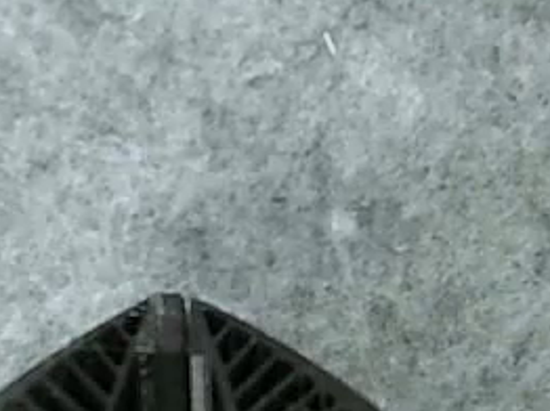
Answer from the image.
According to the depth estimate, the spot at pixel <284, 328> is thirteen centimetres from the camera.
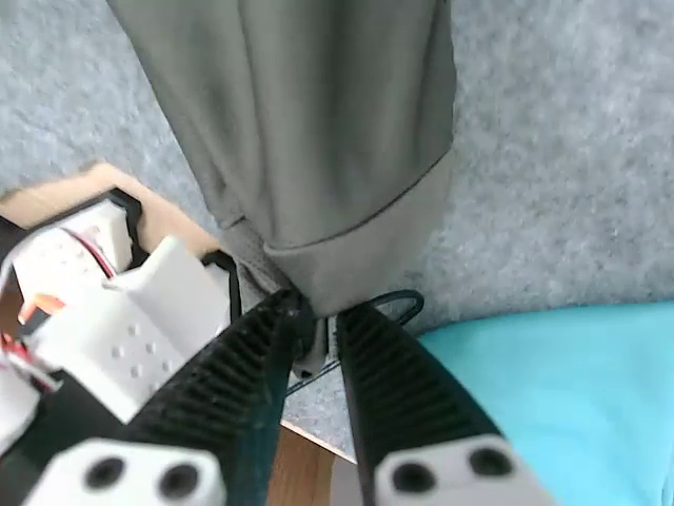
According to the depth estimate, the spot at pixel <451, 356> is twenty-three centimetres from the camera.
